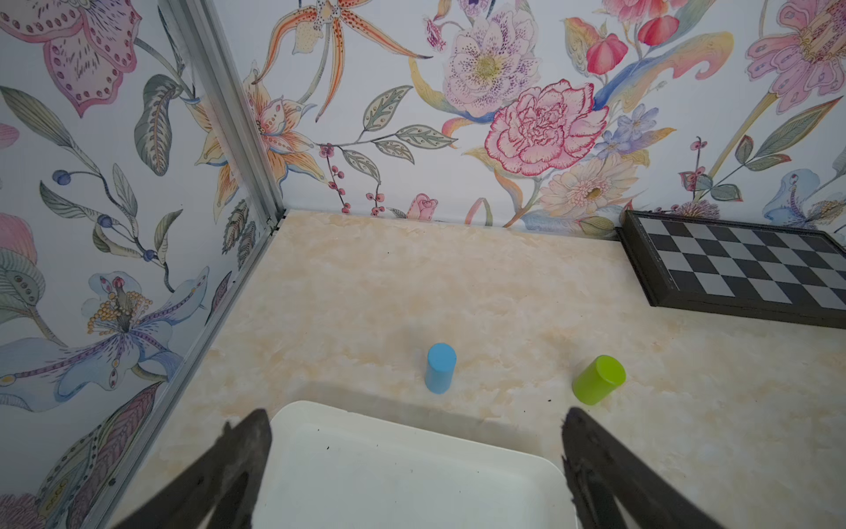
Q1. Does the TCP fall short of the small blue upright cylinder @ (441, 366) after 24 cm along its heading? Yes or no?
A1. No

Q2. Is the small blue upright cylinder @ (441, 366) sitting left or right of the fingertips?
A2. Right

